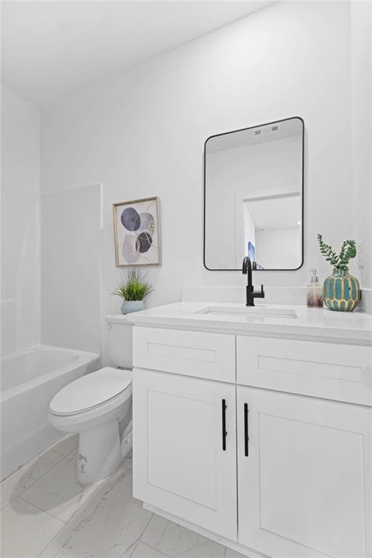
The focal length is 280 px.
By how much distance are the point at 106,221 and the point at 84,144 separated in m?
0.67

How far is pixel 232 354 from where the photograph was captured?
3.35 ft

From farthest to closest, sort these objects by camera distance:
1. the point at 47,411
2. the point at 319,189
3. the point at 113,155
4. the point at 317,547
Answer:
1. the point at 113,155
2. the point at 47,411
3. the point at 319,189
4. the point at 317,547

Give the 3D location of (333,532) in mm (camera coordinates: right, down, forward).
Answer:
(454, 780, 866)

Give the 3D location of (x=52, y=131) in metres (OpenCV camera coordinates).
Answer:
(-1.15, -1.28, 2.43)

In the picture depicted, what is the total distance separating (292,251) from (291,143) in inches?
22.7

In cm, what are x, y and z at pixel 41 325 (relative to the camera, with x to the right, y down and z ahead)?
(-128, 41, 249)

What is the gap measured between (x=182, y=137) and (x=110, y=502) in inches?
81.0

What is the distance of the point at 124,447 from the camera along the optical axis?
5.43 feet

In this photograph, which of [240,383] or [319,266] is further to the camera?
[319,266]

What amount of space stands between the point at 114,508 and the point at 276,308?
119 centimetres

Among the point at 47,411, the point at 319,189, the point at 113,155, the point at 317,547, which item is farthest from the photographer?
the point at 113,155

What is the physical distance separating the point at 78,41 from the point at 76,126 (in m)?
0.59

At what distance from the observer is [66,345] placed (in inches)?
92.5

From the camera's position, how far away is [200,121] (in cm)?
178

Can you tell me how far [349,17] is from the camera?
4.61ft

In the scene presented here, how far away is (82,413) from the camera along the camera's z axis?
1320 mm

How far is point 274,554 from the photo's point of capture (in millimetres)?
955

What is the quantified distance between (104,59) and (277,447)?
8.20 ft

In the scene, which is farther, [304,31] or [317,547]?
[304,31]

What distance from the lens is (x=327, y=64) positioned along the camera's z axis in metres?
1.45

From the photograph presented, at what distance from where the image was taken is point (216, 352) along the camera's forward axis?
1048 millimetres
